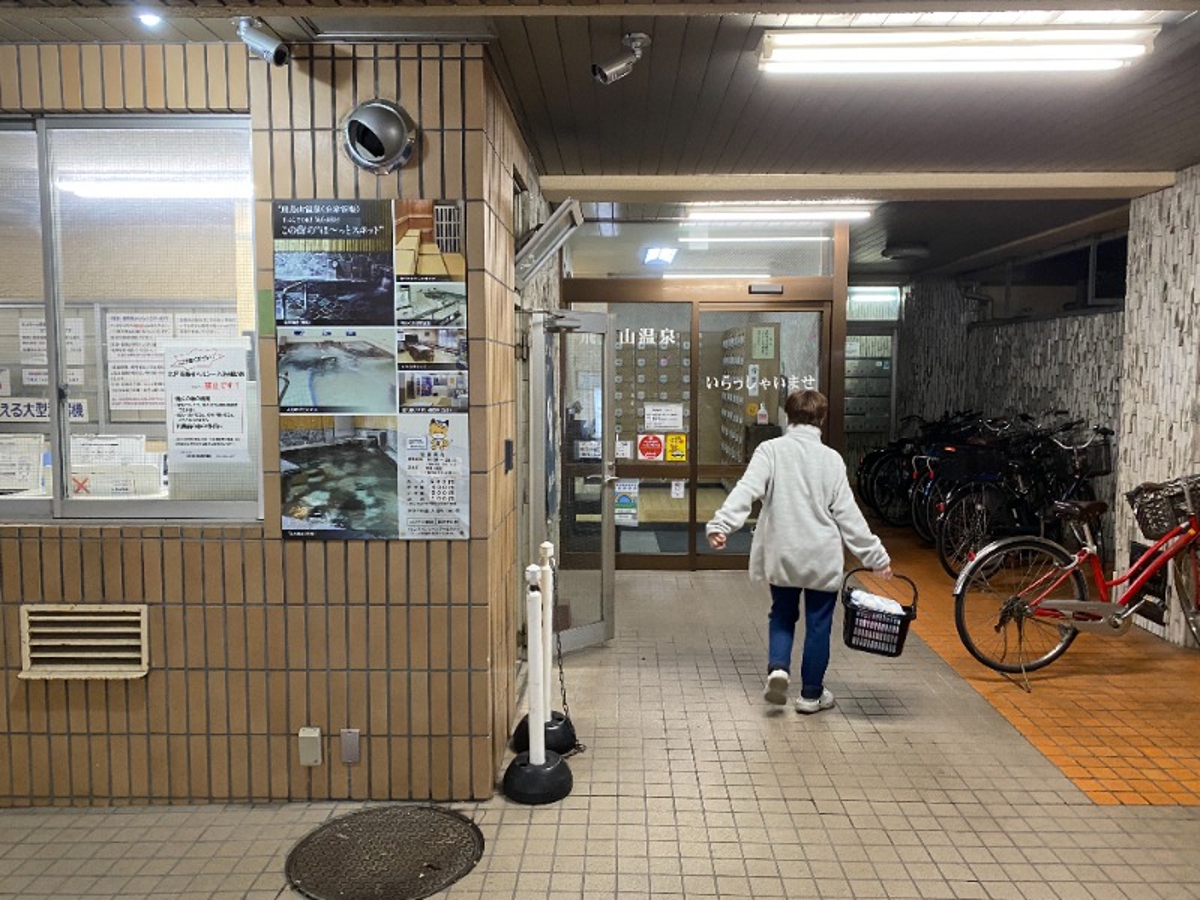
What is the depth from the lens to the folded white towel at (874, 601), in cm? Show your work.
Edges: (850, 595), (904, 611)
Actual size across the view ≈ 30.5 cm
Apparent size = √((904 - 850)² + (611 - 595)²) = 56 px
Focal length ≈ 820 px
Distance from the camera = focal length × actual size / apparent size = 820 × 30.5 / 56 = 446.6 cm
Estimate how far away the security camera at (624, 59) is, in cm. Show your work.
Edges: (596, 81), (648, 35)
Actual size across the view ≈ 27.0 cm
Apparent size = √((648 - 596)² + (81 - 35)²) = 69 px
Distance from the camera = focal length × actual size / apparent size = 820 × 27.0 / 69 = 320.9 cm
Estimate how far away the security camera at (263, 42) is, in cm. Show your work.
Edges: (238, 22), (287, 64)
Actual size across the view ≈ 23.4 cm
Apparent size = √((287 - 238)² + (64 - 22)²) = 65 px
Distance from the camera = focal length × actual size / apparent size = 820 × 23.4 / 65 = 295.2 cm
